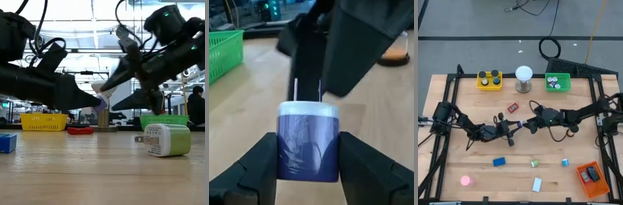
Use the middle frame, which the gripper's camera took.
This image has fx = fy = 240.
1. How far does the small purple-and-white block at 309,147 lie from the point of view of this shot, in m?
0.101 metres
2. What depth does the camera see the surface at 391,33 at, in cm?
11.0 centimetres
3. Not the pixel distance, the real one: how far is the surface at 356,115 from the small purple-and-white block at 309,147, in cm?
15.9 centimetres
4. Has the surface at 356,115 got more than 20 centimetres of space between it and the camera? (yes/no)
yes
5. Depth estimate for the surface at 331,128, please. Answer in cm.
10.6 centimetres
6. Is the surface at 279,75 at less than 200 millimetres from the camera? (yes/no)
no
